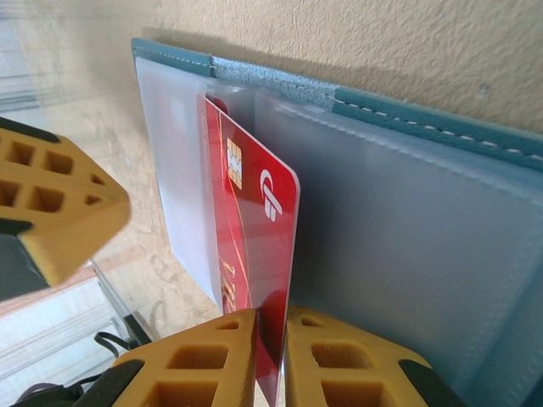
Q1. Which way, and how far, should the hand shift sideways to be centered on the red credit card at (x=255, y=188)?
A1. 4 millimetres to the left.

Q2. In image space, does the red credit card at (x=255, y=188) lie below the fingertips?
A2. No.

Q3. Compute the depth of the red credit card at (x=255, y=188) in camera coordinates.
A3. ~72 millimetres.

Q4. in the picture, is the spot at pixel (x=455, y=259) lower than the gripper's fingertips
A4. No.

